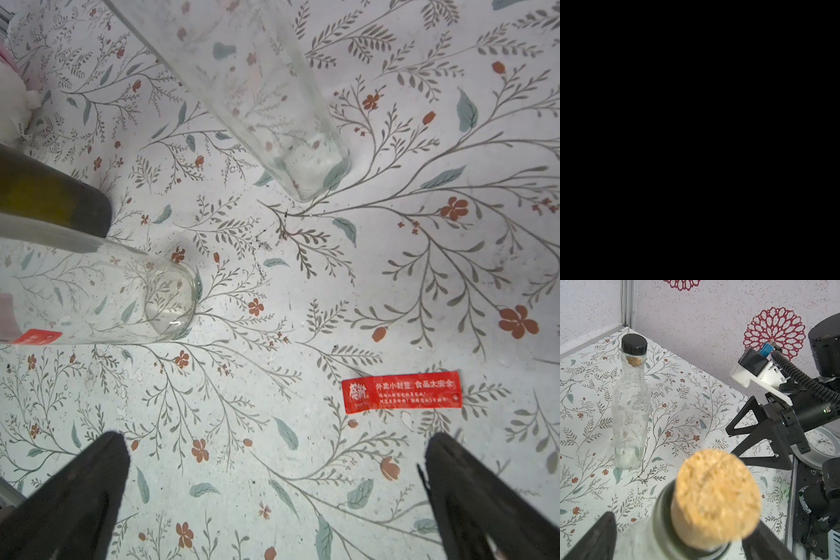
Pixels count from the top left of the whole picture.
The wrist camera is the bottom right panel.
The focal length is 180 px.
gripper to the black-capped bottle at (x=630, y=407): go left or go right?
left

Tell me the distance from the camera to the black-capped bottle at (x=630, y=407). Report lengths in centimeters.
25.5cm

